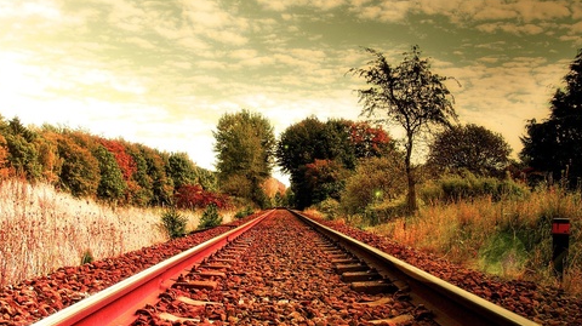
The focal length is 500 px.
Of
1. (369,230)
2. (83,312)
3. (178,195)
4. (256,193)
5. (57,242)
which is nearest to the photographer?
(83,312)

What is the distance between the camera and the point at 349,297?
179 inches

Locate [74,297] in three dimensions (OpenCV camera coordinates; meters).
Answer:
(-1.92, 1.19, 4.44)

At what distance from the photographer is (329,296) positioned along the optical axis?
15.1 ft

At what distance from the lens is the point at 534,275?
6.04m

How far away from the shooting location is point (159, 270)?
4.74 m

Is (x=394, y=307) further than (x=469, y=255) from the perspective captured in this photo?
No

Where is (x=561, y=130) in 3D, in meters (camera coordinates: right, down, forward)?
(19.32, -2.34, 35.34)

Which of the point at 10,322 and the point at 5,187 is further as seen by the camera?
the point at 5,187

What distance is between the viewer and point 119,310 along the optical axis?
11.3 ft

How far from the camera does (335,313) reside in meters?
3.92

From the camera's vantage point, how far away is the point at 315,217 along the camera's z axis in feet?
88.0

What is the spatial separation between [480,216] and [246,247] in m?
4.59

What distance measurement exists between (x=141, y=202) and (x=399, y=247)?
95.6 ft

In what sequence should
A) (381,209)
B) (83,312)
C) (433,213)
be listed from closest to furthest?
(83,312)
(433,213)
(381,209)

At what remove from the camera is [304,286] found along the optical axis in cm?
512

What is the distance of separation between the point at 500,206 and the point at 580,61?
31277mm

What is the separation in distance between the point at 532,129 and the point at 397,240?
31.2 meters

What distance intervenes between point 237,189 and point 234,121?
287 inches

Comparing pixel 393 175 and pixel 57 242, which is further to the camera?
pixel 393 175

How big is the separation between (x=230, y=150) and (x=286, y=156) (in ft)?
18.7

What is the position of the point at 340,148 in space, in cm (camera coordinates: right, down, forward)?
(433, -129, 4368)

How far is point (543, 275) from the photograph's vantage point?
229 inches
